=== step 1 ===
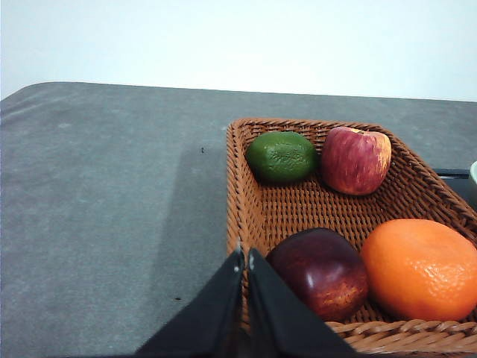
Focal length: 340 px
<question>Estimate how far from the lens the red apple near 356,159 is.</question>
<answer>approx. 33.9 cm</answer>
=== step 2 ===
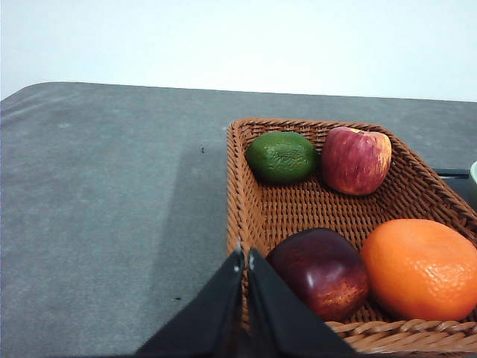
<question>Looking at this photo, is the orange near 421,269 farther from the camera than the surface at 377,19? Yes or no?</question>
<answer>no</answer>
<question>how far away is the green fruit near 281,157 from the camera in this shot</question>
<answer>approx. 35.6 cm</answer>
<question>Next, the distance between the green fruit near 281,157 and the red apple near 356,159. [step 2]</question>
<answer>approx. 7.5 cm</answer>
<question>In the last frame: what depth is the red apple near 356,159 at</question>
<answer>approx. 33.9 cm</answer>
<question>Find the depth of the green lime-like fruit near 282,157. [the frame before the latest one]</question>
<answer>approx. 35.6 cm</answer>
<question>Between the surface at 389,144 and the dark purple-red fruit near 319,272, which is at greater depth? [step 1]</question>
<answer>the surface at 389,144</answer>
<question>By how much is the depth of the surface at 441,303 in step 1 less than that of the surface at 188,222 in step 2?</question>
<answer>13.4 cm</answer>
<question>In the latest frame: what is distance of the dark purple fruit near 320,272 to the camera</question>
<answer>approx. 20.2 cm</answer>
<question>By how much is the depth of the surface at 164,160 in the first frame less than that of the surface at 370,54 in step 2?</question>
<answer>25.6 cm</answer>
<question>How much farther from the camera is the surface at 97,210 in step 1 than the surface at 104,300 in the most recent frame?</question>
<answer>9.2 cm</answer>
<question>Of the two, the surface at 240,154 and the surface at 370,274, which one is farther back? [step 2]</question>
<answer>the surface at 240,154</answer>
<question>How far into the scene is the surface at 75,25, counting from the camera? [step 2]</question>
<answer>approx. 64.7 cm</answer>
